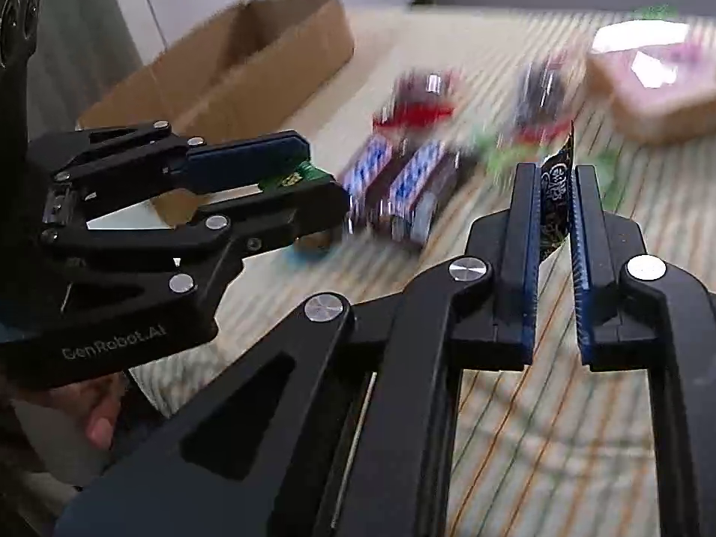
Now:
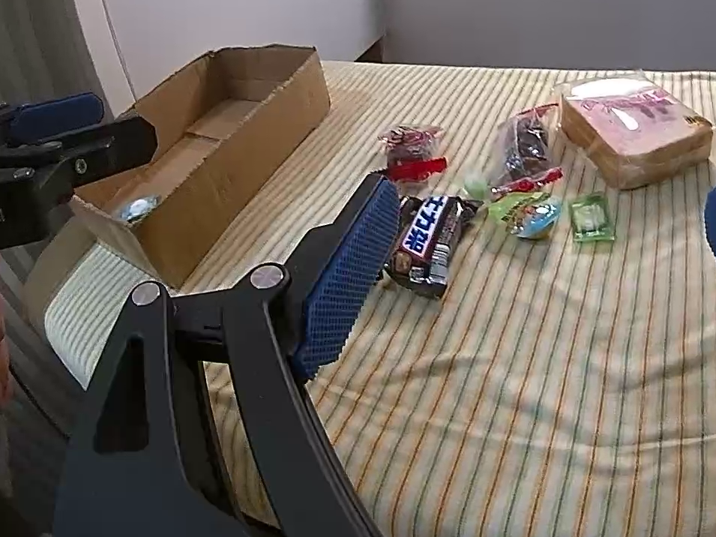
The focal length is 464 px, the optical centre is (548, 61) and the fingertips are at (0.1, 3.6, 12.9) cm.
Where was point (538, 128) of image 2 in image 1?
[550, 78]
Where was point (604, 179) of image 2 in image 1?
[621, 137]
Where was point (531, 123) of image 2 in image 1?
[544, 73]
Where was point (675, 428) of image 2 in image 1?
[641, 435]
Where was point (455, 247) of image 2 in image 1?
[445, 201]
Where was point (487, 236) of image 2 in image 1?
[482, 192]
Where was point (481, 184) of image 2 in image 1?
[489, 135]
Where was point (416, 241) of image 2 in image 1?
[403, 193]
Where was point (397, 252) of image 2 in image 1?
[382, 202]
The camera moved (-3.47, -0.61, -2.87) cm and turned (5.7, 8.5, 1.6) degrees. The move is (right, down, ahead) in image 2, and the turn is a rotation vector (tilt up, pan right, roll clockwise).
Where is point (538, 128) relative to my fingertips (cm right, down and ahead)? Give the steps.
Match in image 1: (550, 78)
Lens distortion: small
Without the rotation = (550, 78) rotated by (-5.7, -8.5, -1.6) degrees = (482, 126)
Parallax in x = 482 - 538 = -56 px
Pixels from centre = 482 - 548 = -66 px
Depth = (focal length * move right - pixels from centre * move ahead) / parallax = (464 * (-3.47) - (-66) * (-2.87)) / (-56) = (-1610.08 - 189.42) / (-56) = -1799.5 / (-56) = 32.1 cm
Right of the camera = (x - centre x) * depth / focal length = (538 - 548) * 32.1 / 464 = -0.7 cm
Down from the camera = (y - centre y) * depth / focal length = (128 - 61) * 32.1 / 464 = 4.6 cm
Offset = (right, down, depth) - fingertips = (-0.7, 4.6, 32.1) - (0.1, 3.6, 12.9) = (-0.8, 1.0, 19.2) cm
Would the fingertips close on that exact spot? no
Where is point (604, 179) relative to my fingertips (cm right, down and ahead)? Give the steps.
Match in image 1: (621, 137)
Lens distortion: small
Without the rotation = (621, 137) rotated by (-5.7, -8.5, -1.6) degrees = (555, 183)
Parallax in x = 555 - 604 = -49 px
Pixels from centre = 555 - 548 = 7 px
Depth = (focal length * move right - pixels from centre * move ahead) / parallax = (464 * (-3.47) - 7 * (-2.87)) / (-49) = (-1610.08 - (-20.09)) / (-49) = -1589.99 / (-49) = 32.4 cm
Right of the camera: about 4.1 cm
Down from the camera: about 8.5 cm
Offset = (right, down, depth) - fingertips = (4.1, 8.5, 32.4) - (0.1, 3.6, 12.9) = (4.0, 4.9, 19.5) cm
Would the fingertips close on that exact spot? no
